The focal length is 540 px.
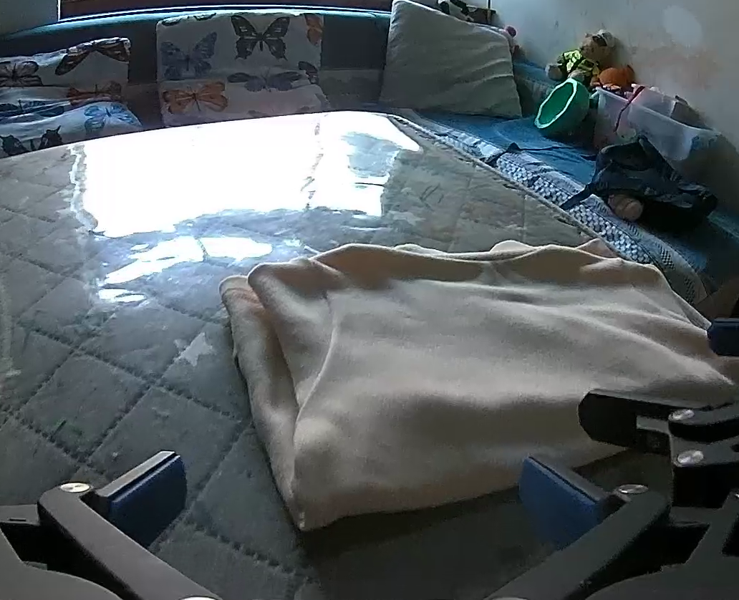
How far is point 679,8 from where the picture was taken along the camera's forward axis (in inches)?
61.62

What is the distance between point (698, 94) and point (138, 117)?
79.85 inches

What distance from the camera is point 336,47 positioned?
1912 mm

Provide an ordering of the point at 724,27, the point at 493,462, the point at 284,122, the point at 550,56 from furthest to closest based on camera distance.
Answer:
the point at 550,56 > the point at 724,27 > the point at 284,122 > the point at 493,462

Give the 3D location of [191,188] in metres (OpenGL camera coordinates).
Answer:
(-0.148, 0.094, -0.421)

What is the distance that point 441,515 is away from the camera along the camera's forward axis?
0.196 metres

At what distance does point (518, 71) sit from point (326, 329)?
2.323m

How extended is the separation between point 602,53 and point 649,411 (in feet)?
7.446

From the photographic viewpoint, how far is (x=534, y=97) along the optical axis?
2.120 meters

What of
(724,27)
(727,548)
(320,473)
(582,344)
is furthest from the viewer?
(724,27)

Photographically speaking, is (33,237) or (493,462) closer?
(493,462)

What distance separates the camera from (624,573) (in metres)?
0.070

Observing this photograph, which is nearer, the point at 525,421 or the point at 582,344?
the point at 525,421

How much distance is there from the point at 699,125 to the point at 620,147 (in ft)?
1.756

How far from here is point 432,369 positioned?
235mm

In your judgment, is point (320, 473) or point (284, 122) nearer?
point (320, 473)

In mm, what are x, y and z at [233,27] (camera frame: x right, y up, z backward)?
(-466, 962, -1648)

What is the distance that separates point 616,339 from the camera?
269 millimetres

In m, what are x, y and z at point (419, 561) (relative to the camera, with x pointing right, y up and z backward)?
(0.019, -0.096, -0.178)

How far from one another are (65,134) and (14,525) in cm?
159.8

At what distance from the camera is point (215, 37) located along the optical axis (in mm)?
1631

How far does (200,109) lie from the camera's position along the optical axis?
5.216 ft

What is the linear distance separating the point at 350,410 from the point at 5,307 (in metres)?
0.225
